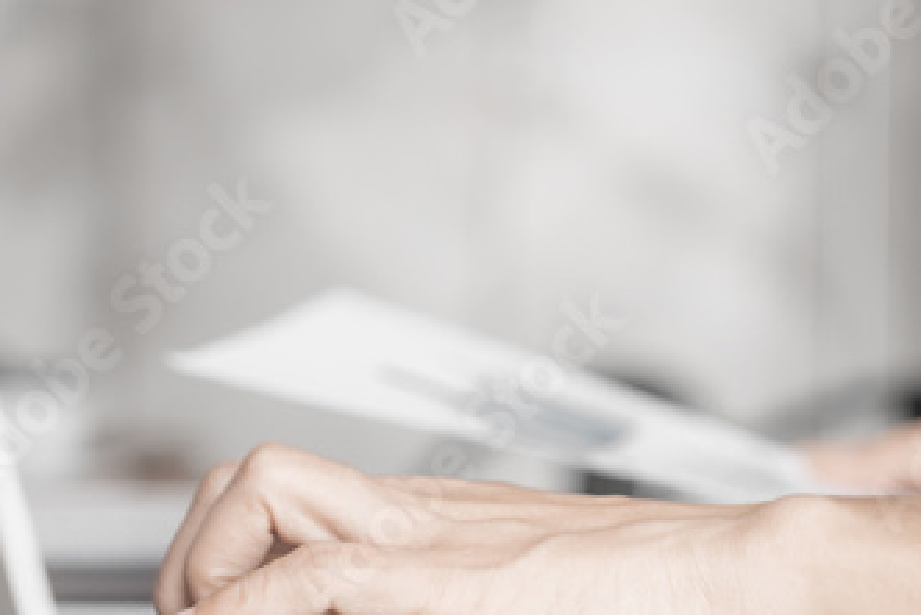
The camera sees the white paper document at a depth of 81.5 cm.
